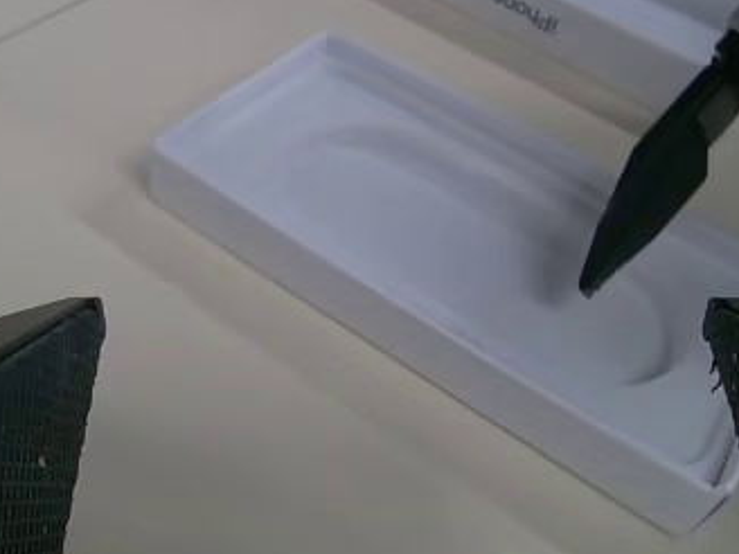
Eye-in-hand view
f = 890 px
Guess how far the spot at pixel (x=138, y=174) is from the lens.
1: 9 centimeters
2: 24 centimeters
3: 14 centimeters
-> 2
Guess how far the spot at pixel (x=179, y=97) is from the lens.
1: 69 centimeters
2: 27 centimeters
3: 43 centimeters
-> 2
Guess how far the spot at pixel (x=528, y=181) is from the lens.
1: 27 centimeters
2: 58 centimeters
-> 1
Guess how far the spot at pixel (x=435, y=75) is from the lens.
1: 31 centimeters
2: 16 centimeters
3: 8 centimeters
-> 1
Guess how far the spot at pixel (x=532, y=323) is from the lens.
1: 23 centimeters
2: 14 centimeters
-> 1
